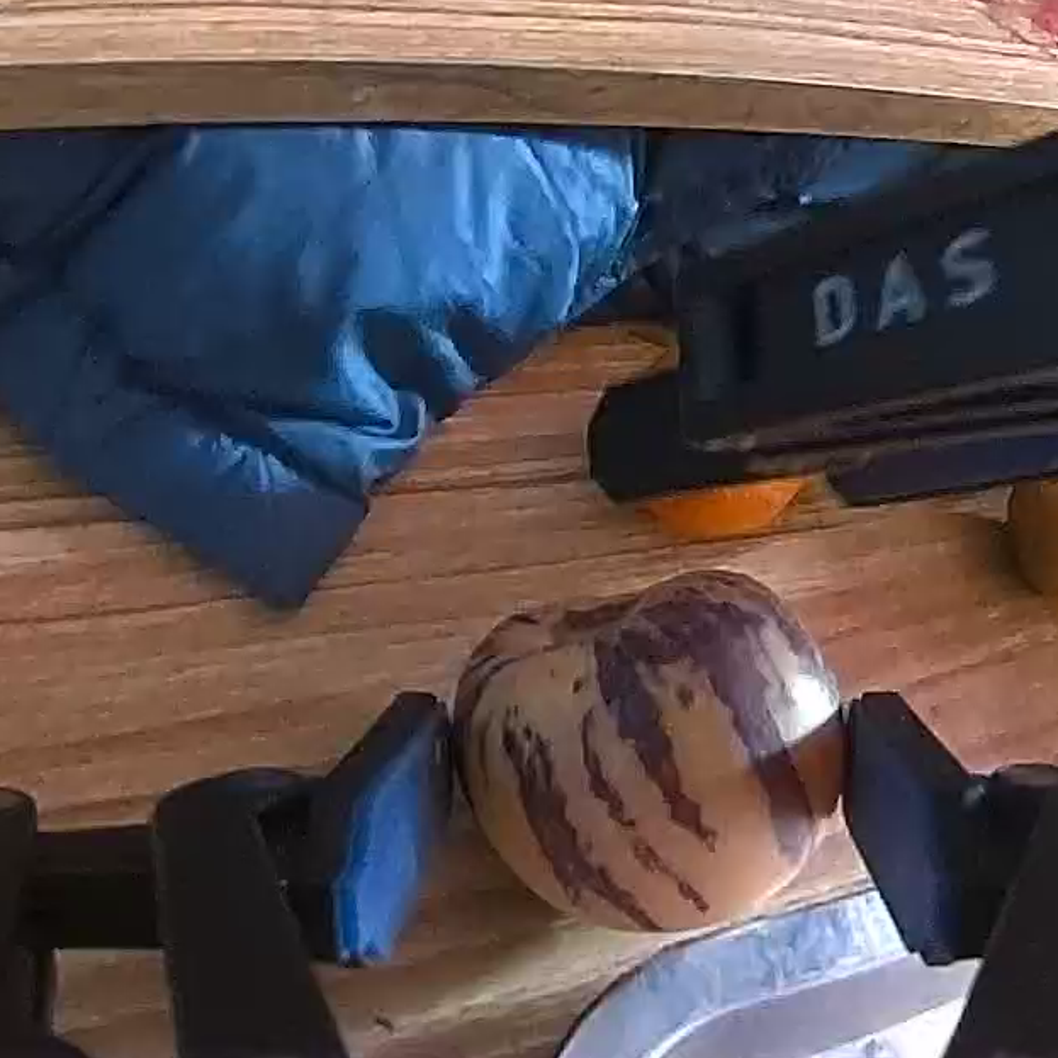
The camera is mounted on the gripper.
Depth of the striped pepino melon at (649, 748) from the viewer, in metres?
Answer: 0.128
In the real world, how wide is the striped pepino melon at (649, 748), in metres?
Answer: 0.044
